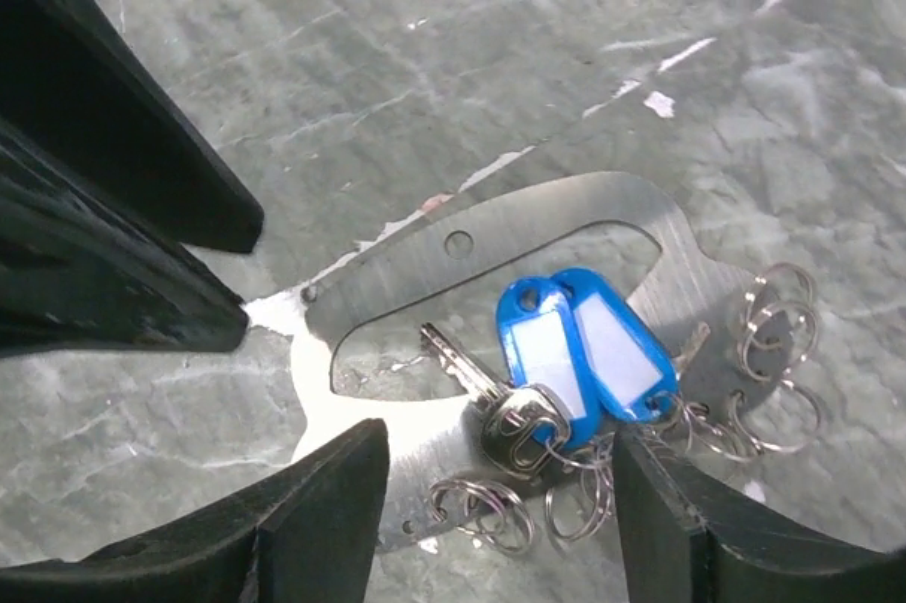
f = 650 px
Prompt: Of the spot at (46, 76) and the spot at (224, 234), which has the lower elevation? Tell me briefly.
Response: The spot at (224, 234) is lower.

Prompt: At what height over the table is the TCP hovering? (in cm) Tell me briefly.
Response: The tips are 3.8cm up.

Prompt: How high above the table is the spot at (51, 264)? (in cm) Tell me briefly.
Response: Its height is 9.9cm.

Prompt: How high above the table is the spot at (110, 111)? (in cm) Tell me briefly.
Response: Its height is 8.4cm.

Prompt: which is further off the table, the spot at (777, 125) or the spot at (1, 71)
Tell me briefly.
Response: It's the spot at (1, 71).

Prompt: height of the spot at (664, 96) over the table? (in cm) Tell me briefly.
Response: It's 0.0cm up.

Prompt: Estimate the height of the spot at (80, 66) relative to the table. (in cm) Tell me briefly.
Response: Its height is 9.1cm.

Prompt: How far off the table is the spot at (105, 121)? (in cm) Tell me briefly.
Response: Its height is 8.2cm.

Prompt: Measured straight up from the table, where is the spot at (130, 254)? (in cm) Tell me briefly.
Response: It's 9.4cm up.

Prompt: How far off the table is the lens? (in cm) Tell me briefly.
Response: It's 18.5cm up.

